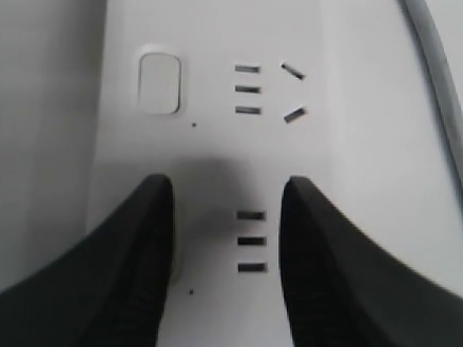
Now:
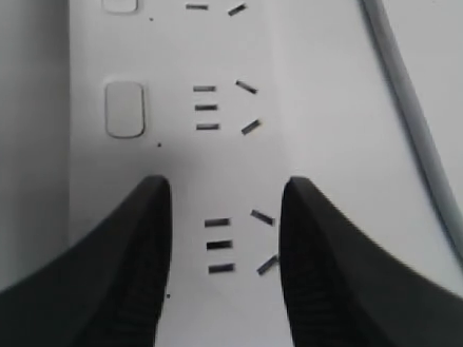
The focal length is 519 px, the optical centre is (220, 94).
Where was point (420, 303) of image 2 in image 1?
on the gripper
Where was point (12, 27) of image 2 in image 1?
[30, 111]
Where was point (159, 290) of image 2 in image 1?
on the gripper
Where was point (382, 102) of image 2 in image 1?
[445, 214]
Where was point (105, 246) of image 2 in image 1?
on the gripper
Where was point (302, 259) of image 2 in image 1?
on the gripper
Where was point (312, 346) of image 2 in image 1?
on the gripper
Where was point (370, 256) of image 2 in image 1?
on the gripper
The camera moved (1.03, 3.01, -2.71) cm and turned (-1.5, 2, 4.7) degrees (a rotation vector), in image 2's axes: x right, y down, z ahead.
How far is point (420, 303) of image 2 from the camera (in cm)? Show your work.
Same point in image 1: it moves with the camera, so can't triangulate
Depth ≈ 6.7 cm
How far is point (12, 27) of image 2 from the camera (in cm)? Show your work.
Same point in image 1: (30, 111)
Lens distortion: small
Without the rotation = (30, 111) rotated by (1.5, -2, -4.7) degrees = (11, 114)
Disparity in y = 114 - 27 = 87 px
Pixels from centre = 114 - 94 = 20 px
Depth = (focal length × move down - pixels from centre × move ahead) / disparity = (519 × 3.01 - 20 × (-2.71)) / 87 = (1562.19 - (-54.2)) / 87 = 1616.39 / 87 = 18.6 cm
